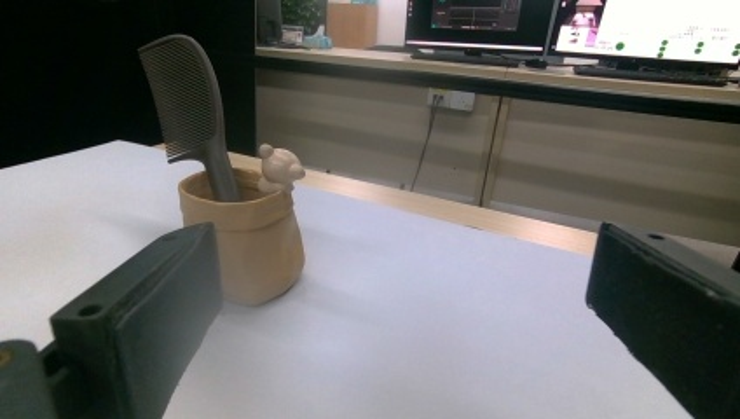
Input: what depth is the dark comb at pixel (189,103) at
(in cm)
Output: 29 centimetres.
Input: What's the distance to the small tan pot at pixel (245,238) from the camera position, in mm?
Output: 242 millimetres.
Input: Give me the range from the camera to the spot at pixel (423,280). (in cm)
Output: 30 centimetres.
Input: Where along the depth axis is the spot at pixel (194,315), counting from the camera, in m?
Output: 0.08 metres.
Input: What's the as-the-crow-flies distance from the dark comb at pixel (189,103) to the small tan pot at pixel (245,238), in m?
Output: 0.12 metres.
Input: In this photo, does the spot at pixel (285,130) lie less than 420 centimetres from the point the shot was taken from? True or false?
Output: True.
